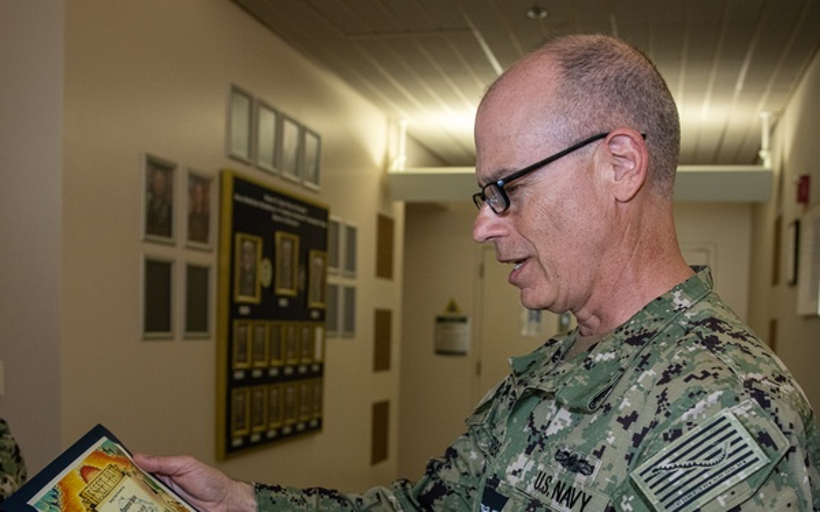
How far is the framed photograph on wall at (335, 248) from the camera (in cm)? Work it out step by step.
Edge pixels: (334, 218), (333, 272)
Physical span ≈ 34.2 cm
Span in the image = √((334 - 333)² + (272 - 218)²) = 54 px
Focal length ≈ 920 px
Depth = focal length × physical span / span in the image = 920 × 34.2 / 54 = 582.7 cm
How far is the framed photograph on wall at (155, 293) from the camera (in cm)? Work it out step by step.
Edge pixels: (157, 258), (156, 338)
Physical span ≈ 32.4 cm
Span in the image = √((157 - 156)² + (338 - 258)²) = 80 px
Depth = focal length × physical span / span in the image = 920 × 32.4 / 80 = 372.6 cm
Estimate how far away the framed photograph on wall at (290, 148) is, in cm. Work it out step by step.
Edge pixels: (291, 120), (290, 179)
Physical span ≈ 33.1 cm
Span in the image = √((291 - 290)² + (179 - 120)²) = 59 px
Depth = focal length × physical span / span in the image = 920 × 33.1 / 59 = 516.1 cm
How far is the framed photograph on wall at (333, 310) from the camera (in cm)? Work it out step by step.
Edge pixels: (333, 283), (332, 337)
Physical span ≈ 34.1 cm
Span in the image = √((333 - 332)² + (337 - 283)²) = 54 px
Depth = focal length × physical span / span in the image = 920 × 34.1 / 54 = 581.0 cm
